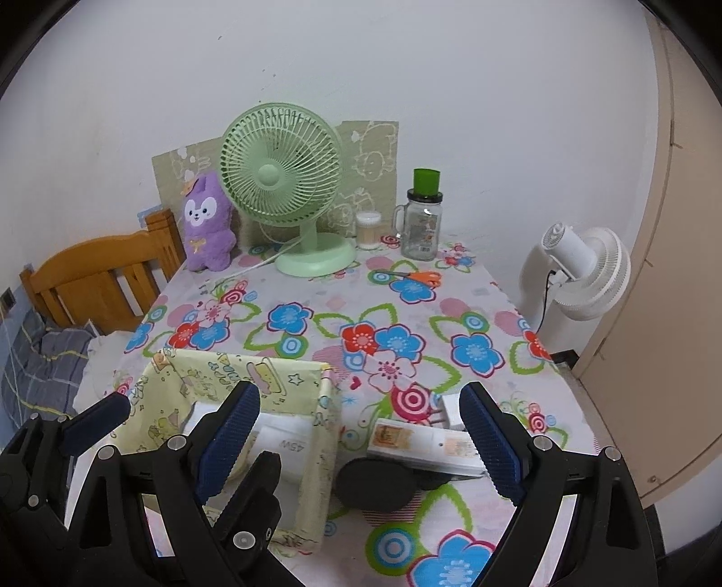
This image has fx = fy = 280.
Prompt: depth from camera for the white remote located at (x=423, y=445)
Response: About 24.2 cm.

Prompt: Which is further off, the point at (x=239, y=150) or the point at (x=139, y=320)?
Response: The point at (x=139, y=320).

Prompt: Compute the depth of the point at (x=149, y=307) in camera coordinates.
Response: About 67.8 cm.

Prompt: Does the gap between the lens and the point at (x=358, y=306) exceed 18 cm?
Response: Yes.

Prompt: distance camera the point at (x=247, y=502)
Response: About 7.4 cm.

Prompt: Camera distance of the point at (x=209, y=335)?
Response: About 40.0 cm.

Prompt: Give me the direct distance from the white remote located at (x=423, y=445) to the point at (x=149, y=307).
Response: About 84.2 cm.

Prompt: From the camera, how far is the point at (x=460, y=385)?
Response: About 32.1 cm.

